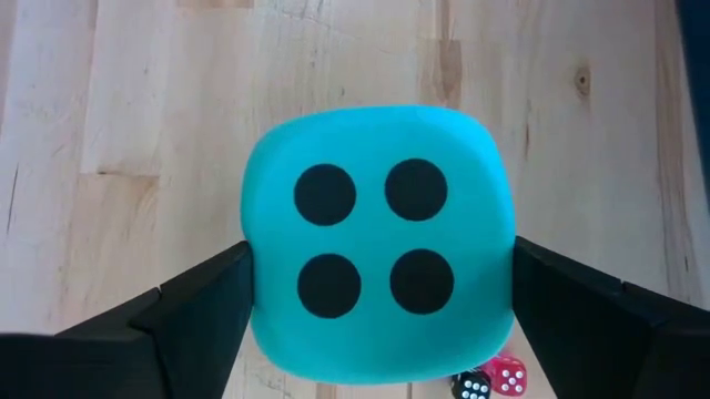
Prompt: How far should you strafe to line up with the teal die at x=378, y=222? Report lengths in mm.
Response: It comes to 4 millimetres left.

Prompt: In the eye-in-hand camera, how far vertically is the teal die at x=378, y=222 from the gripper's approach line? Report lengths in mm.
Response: Roughly 14 millimetres up.

